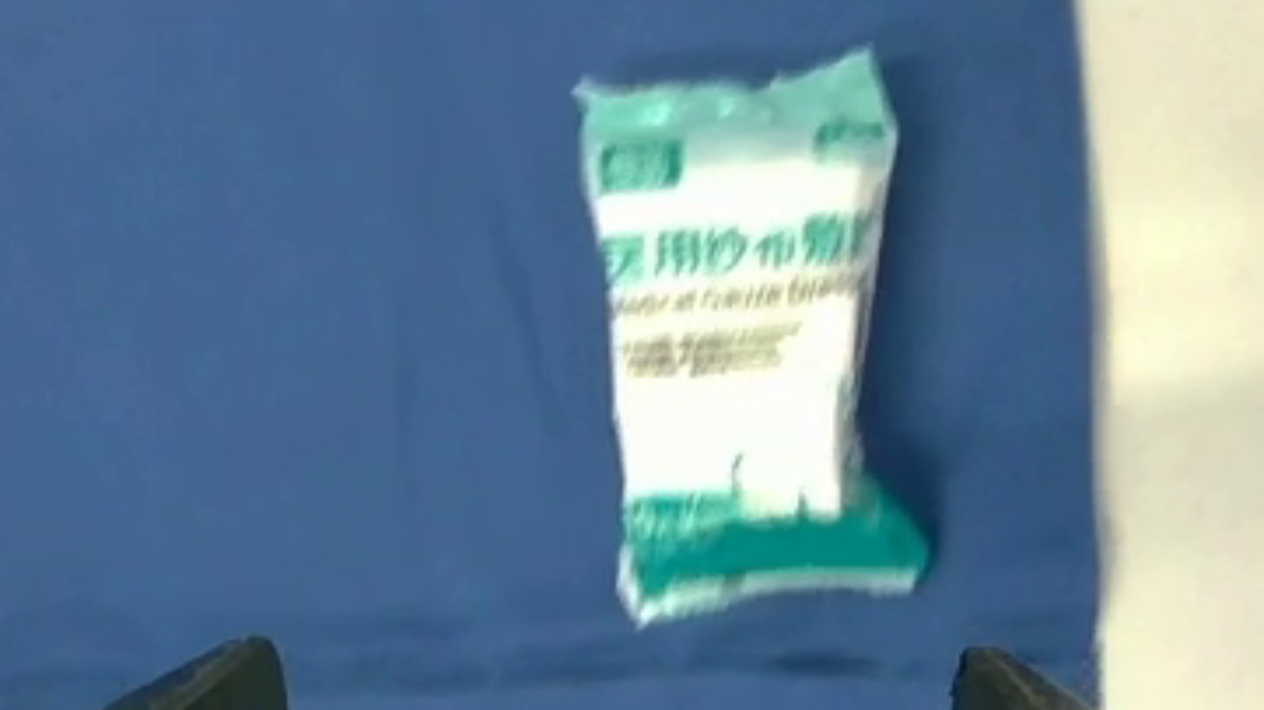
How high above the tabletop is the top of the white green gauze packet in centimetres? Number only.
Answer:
2.9
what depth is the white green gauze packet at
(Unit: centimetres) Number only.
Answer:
24.5
